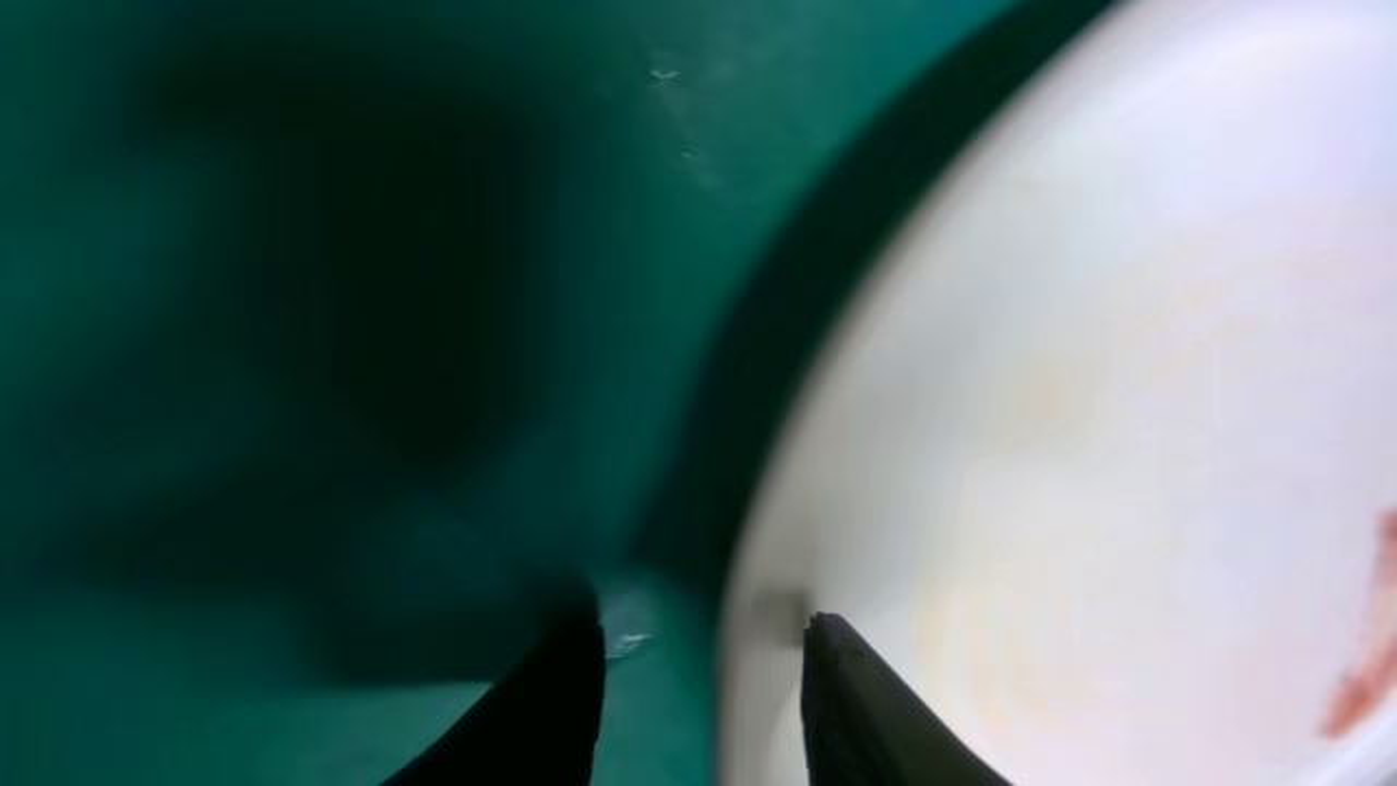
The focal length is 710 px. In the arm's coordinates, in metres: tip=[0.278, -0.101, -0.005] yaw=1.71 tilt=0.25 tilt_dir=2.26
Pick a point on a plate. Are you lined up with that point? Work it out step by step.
Plate: pixel (1094, 394)
Going straight down, the gripper lands at: (695, 644)
Offset right in the image ≈ 0.062 m
Offset up in the image ≈ 0.030 m
Image right, in the arm's axes = (cos(yaw), sin(yaw)) = (cos(1.71), sin(1.71)) = (-0.139, 0.990)
Image up, in the arm's axes = (-sin(yaw), cos(yaw)) = (-0.990, -0.139)
Move = offset right × image right + offset up × image up = 0.062 × (-0.139, 0.990) + 0.030 × (-0.990, -0.139) = (-0.038, 0.057) m
New position = tip + move = (0.278, -0.101) + (-0.038, 0.057) = (0.240, -0.044) m
Distance to move = √((-0.038)² + 0.057²) = 0.069 m
Lined up (within 0.02 m)? 0.069 ≥ 0.02, so no
